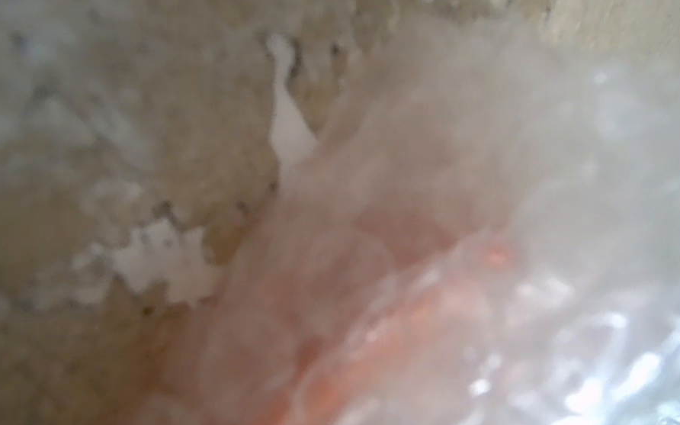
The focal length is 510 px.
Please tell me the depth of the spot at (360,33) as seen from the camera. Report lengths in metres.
~0.064 metres

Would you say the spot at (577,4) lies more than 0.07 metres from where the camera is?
Yes

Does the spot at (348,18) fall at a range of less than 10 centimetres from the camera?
Yes

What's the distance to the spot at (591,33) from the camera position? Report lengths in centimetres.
~9.9 centimetres

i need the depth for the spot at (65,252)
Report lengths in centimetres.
~5.1 centimetres

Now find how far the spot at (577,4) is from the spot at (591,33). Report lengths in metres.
~0.010 metres

